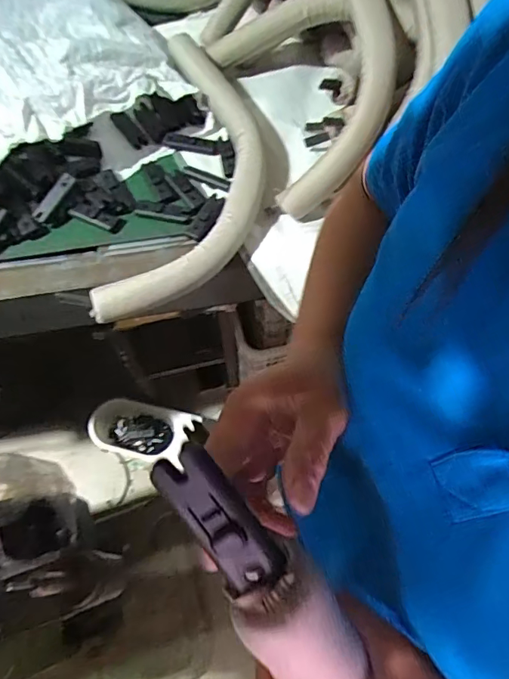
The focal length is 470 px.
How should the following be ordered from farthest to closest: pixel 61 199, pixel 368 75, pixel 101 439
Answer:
pixel 101 439, pixel 61 199, pixel 368 75

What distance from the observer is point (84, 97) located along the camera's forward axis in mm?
668

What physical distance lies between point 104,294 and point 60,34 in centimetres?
49.2

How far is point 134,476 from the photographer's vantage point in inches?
52.97

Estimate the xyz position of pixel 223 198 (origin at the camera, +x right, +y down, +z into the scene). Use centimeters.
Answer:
(-4.5, -20.3, 68.3)

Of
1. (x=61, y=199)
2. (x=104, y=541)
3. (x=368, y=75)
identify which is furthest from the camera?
(x=104, y=541)

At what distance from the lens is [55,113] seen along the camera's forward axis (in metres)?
0.648

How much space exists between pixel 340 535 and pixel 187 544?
985mm

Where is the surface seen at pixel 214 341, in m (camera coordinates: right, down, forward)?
(-0.103, 0.005, 1.234)

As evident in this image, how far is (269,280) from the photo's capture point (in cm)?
64.1

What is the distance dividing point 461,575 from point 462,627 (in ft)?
0.075

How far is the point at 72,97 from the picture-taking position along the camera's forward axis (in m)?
0.658

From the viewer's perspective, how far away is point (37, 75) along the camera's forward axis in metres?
0.694

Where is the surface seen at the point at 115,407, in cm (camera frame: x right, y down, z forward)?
(-39.9, 19.7, 136.3)

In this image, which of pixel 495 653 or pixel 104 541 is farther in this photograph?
pixel 104 541

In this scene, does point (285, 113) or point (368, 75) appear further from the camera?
point (285, 113)

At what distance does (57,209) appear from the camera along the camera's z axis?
66.7 cm

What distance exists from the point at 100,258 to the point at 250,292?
21.3 centimetres

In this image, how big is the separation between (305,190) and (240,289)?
162mm

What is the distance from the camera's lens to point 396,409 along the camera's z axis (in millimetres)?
235

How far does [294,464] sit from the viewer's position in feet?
0.751

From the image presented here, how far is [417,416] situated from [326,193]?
0.482 m

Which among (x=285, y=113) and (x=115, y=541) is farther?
(x=115, y=541)
